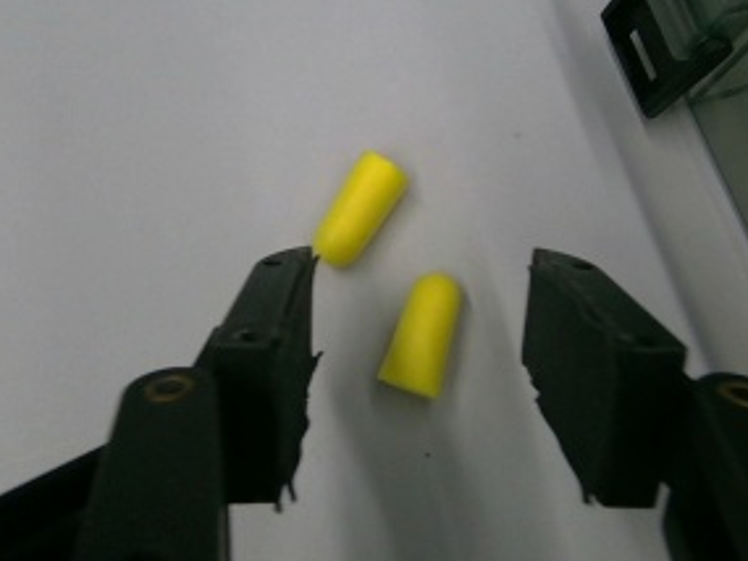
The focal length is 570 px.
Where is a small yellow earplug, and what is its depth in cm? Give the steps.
Pixel: (413, 370)
Opposite edges: (408, 388), (445, 276)
Size in pixels = √((445 − 408)² + (388 − 276)²) = 118 px
Actual size ≈ 2.3 cm
Distance from the camera = focal length × actual size / size in pixels = 570 × 2.3 / 118 = 11.1 cm
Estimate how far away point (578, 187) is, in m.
0.127
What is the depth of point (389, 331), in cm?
12.2
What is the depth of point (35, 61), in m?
0.145
